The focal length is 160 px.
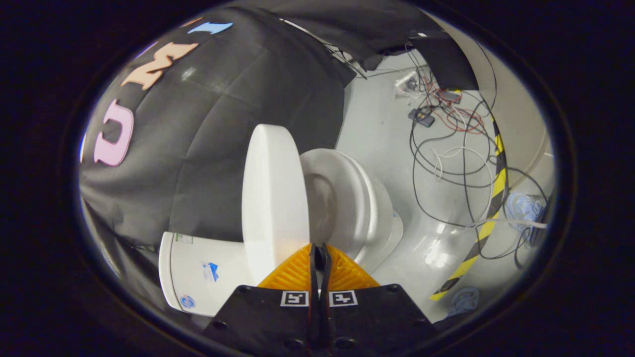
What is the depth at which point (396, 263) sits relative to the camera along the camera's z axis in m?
0.40

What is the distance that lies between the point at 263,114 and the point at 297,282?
68.7 centimetres

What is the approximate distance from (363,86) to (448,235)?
1198 mm

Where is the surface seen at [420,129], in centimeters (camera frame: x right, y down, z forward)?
(40.0, -25.5, 53.0)

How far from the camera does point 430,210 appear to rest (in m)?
0.40

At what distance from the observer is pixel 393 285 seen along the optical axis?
2.56 inches

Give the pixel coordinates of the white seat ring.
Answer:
(354, 193)

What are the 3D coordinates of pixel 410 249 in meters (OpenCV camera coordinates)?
(0.258, 0.217, 0.389)

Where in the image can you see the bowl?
(323, 208)

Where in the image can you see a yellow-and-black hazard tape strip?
[485, 232]

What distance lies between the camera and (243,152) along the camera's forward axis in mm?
593

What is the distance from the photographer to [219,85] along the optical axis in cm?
42.3

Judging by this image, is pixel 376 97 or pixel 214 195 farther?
pixel 376 97

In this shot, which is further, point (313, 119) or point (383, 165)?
point (313, 119)

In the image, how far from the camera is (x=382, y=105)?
29.51 inches

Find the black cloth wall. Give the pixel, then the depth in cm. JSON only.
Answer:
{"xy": [213, 129], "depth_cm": 48.5}

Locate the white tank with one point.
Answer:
(198, 272)

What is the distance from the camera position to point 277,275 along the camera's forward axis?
8.7 cm

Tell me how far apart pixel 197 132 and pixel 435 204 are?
0.86 metres

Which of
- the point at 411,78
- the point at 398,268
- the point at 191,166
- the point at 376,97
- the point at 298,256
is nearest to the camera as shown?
the point at 298,256

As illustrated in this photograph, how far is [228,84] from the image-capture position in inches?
17.51

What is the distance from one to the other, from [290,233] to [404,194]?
465mm

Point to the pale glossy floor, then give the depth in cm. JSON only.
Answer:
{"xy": [386, 139], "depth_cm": 63.8}
